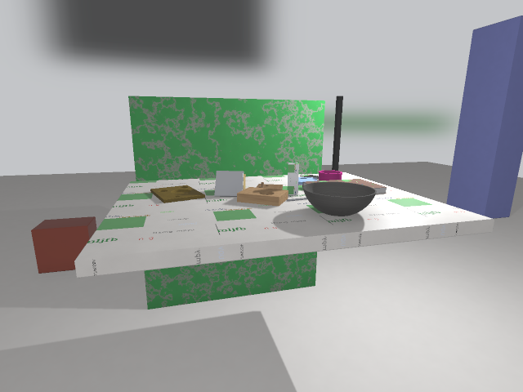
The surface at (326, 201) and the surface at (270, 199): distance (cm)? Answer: about 15.6 centimetres
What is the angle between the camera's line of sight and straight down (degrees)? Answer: about 76 degrees
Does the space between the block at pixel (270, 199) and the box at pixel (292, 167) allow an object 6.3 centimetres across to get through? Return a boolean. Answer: false
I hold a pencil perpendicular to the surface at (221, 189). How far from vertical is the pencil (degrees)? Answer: about 56 degrees
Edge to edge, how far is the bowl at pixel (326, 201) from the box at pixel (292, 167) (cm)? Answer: about 8.8 centimetres
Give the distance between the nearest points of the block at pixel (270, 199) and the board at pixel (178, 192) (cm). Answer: about 9.3 centimetres
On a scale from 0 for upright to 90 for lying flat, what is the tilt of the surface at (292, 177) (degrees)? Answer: about 0 degrees
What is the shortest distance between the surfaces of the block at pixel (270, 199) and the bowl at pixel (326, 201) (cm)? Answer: about 6.2 centimetres
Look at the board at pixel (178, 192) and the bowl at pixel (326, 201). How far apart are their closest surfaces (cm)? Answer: about 26.0 centimetres
